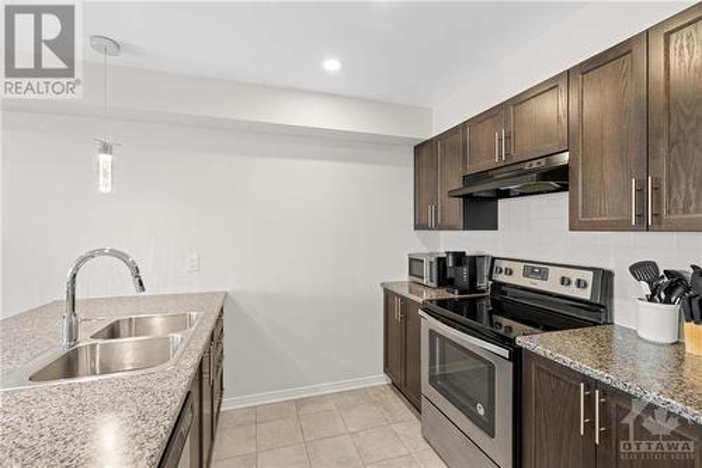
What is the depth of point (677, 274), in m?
1.422
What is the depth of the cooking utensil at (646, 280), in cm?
148.4
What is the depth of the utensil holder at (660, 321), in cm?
138.0
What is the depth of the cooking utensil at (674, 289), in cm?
138.6
